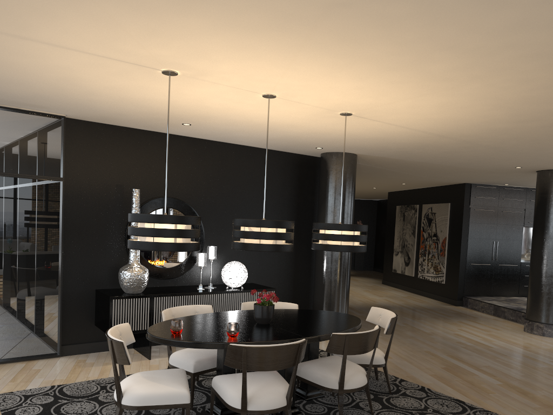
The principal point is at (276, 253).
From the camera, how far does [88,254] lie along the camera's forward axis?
222 inches

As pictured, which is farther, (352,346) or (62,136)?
(62,136)

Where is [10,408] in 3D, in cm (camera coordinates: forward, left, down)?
(397, 221, 129)

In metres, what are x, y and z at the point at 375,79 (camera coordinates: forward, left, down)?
(3.48, -0.72, -1.27)

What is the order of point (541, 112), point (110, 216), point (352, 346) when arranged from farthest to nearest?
point (110, 216) > point (541, 112) > point (352, 346)

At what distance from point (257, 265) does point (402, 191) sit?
7.50 m

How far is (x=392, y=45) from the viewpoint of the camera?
9.29 ft

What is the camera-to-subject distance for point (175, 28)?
8.94ft

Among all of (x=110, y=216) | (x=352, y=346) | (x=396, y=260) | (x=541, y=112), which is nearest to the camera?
(x=352, y=346)

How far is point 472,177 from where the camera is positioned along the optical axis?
9.40m

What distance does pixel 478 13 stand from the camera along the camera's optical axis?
2.36 meters

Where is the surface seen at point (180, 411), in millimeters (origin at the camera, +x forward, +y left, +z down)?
(4067, 822, 1349)

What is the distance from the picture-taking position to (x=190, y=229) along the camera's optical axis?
137 inches

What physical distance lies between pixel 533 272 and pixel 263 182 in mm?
4832

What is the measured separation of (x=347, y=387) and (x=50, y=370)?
3.15 meters

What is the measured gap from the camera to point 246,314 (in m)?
4.58

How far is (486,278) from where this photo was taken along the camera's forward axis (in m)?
10.7

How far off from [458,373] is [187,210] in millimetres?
3915

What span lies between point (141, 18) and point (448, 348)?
583cm

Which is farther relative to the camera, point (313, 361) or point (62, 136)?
point (62, 136)

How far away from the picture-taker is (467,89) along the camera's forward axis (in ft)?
12.0

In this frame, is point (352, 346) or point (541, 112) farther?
point (541, 112)

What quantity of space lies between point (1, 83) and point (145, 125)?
5.70 ft
